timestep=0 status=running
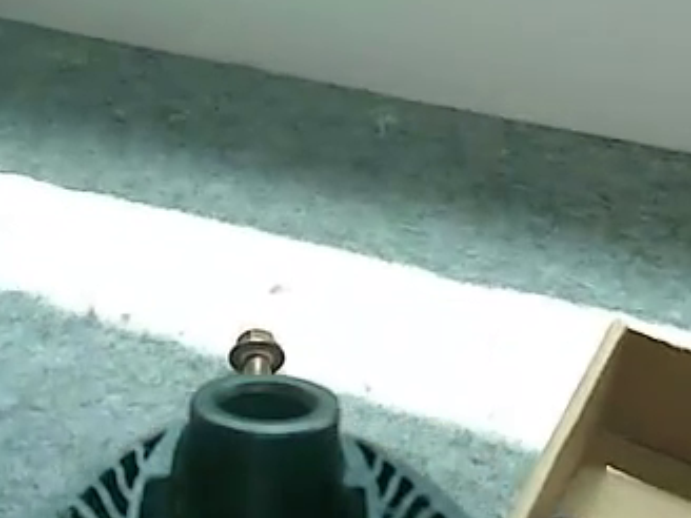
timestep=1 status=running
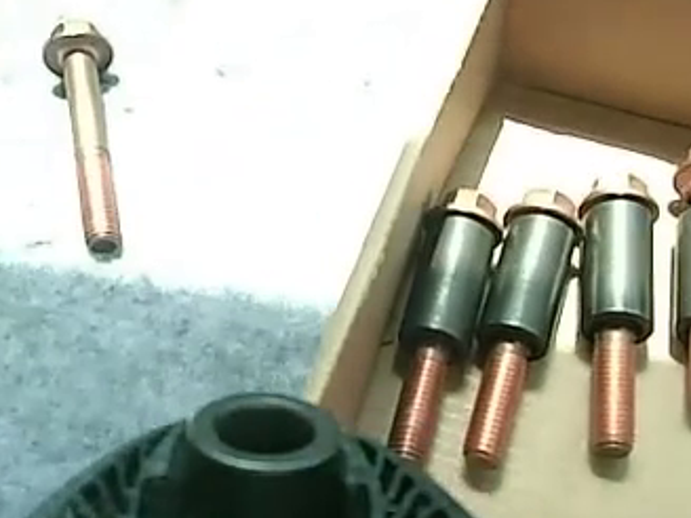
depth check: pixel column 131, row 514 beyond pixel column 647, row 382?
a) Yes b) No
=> b
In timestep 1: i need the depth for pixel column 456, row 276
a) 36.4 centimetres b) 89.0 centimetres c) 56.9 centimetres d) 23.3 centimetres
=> d
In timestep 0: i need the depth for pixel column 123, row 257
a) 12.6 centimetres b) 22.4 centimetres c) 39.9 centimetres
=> c
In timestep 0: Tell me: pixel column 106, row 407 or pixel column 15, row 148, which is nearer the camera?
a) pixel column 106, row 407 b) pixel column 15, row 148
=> a
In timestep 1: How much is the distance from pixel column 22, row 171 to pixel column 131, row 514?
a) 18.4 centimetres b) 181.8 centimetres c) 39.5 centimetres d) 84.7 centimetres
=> a
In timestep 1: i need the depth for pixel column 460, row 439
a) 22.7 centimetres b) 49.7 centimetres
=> a
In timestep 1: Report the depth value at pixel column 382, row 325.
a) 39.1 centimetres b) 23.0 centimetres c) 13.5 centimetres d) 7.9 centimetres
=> b
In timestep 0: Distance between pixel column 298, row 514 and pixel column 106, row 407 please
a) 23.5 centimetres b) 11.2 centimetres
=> a
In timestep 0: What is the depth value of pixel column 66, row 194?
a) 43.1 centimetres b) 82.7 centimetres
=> a
